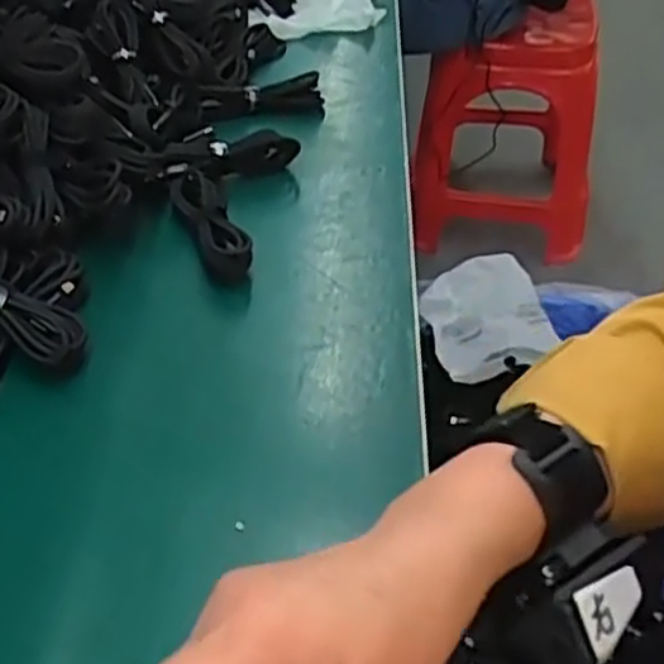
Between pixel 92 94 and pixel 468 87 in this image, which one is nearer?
pixel 92 94

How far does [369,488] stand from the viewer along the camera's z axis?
1.562 feet

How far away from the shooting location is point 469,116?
1.74 meters

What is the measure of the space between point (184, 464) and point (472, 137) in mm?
1441

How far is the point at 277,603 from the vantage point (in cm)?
27.6

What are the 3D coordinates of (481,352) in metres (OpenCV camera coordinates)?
(0.199, 0.026, 1.172)

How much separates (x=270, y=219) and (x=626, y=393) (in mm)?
309

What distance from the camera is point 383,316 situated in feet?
1.75

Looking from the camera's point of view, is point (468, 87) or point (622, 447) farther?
point (468, 87)

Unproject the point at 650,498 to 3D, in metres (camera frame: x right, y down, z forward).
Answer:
(0.130, 0.068, 0.368)

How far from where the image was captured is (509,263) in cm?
124.9

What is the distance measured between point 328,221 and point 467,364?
613 mm

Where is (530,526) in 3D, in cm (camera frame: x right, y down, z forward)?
(7.2, 7.1, 32.6)

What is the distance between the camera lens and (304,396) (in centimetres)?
50.8

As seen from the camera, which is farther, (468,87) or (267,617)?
(468,87)

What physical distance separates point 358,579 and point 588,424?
0.400ft

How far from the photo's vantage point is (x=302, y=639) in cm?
27.3

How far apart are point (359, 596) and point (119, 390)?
0.28 meters

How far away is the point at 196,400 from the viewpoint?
518 millimetres

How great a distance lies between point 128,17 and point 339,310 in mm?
314

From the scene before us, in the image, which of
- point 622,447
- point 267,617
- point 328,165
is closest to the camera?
point 267,617

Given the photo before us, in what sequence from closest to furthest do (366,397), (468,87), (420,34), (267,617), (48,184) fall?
(267,617) → (366,397) → (48,184) → (420,34) → (468,87)

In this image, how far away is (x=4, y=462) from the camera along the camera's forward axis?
1.595 feet
